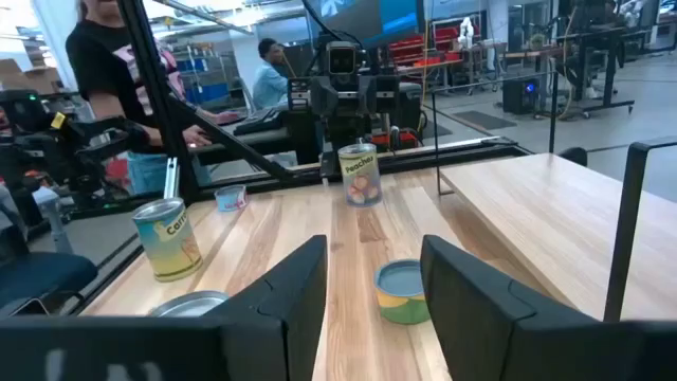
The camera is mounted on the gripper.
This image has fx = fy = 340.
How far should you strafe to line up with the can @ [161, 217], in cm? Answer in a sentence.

To line the gripper up with the can @ [161, 217], it needs to move 25.1 cm to the left.

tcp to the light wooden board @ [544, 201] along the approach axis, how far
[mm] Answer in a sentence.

Depth-wise, along the approach, the light wooden board @ [544, 201] lies in front of the fingers by 299 mm.

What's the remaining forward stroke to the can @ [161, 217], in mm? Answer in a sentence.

The approach depth from the fingertips to the can @ [161, 217] is about 311 mm.

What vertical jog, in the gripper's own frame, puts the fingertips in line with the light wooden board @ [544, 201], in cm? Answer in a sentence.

The up/down offset of the light wooden board @ [544, 201] from the tool axis, in the gripper's frame, is 10.2 cm down.

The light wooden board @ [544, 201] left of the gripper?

No

